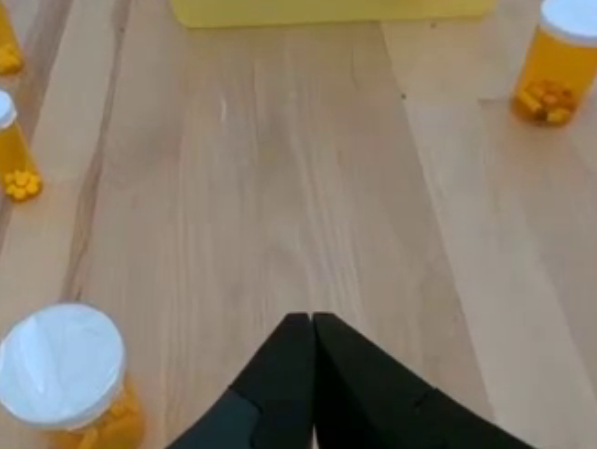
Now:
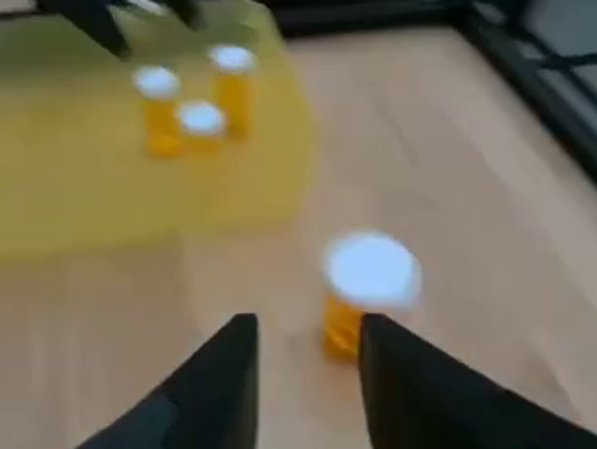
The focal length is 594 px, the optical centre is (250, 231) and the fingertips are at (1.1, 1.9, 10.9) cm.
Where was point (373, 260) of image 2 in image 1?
[585, 6]
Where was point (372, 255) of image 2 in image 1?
[582, 3]
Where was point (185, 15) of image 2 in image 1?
out of view
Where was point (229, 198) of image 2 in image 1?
out of view
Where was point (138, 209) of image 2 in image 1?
out of view
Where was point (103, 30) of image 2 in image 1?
out of view
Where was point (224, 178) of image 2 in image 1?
out of view
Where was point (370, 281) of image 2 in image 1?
[586, 20]
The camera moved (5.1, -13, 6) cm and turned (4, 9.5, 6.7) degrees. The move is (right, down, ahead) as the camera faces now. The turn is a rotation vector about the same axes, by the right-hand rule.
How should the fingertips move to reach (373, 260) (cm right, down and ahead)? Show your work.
Match in image 1: (585, 6)
Lens distortion: small
Without the rotation = (585, 6) rotated by (-4, -9.5, -6.7) degrees = (436, 38)
Shift in y = 38 - 260 = -222 px
Pixels from centre = 38 - 231 = -193 px
Depth = (focal length · move down - pixels from centre · move ahead) / shift = (594 · (-13) - (-193) · 6) / (-222) = (-7722 - (-1158)) / (-222) = -6564 / (-222) = 29.6 cm
Right of the camera = (x - centre x) · depth / focal length = (373 - 250) · 29.6 / 594 = 6.1 cm
Down from the camera = (y - centre y) · depth / focal length = (260 - 231) · 29.6 / 594 = 1.4 cm
From the fingertips = (right, down, depth) - fingertips = (6.1, 1.4, 29.6) - (1.1, 1.9, 10.9) = (5.0, -0.5, 18.7) cm
Would the fingertips close on that exact spot? no
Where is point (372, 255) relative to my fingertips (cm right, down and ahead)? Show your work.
Match in image 1: (582, 3)
Lens distortion: small
Without the rotation = (582, 3) rotated by (-4, -9.5, -6.7) degrees = (434, 35)
Shift in y = 35 - 255 = -220 px
Pixels from centre = 35 - 231 = -196 px
Depth = (focal length · move down - pixels from centre · move ahead) / shift = (594 · (-13) - (-196) · 6) / (-220) = (-7722 - (-1176)) / (-220) = -6546 / (-220) = 29.8 cm
Right of the camera = (x - centre x) · depth / focal length = (372 - 250) · 29.8 / 594 = 6.1 cm
Down from the camera = (y - centre y) · depth / focal length = (255 - 231) · 29.8 / 594 = 1.2 cm
From the fingertips = (right, down, depth) - fingertips = (6.1, 1.2, 29.8) - (1.1, 1.9, 10.9) = (5.0, -0.7, 18.9) cm
Would the fingertips close on that exact spot? no
